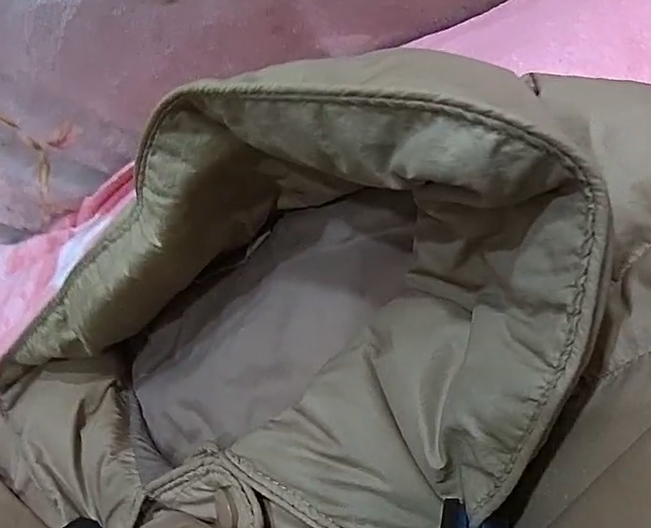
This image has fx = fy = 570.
Which is further into the scene, the point at 110,368 or the point at 55,81? Reply in plain English. Answer: That would be the point at 55,81.
What's the range from the camera to the point at 84,175? Reply in plain English. Answer: The camera is 0.504 metres from the point at 84,175.
At what distance from the camera does the point at 112,11 appear? Reply in plain English. Answer: Approximately 0.334 metres.
Which one is closer up, the point at 479,266 or the point at 294,299? Reply in plain English. Answer: The point at 479,266.
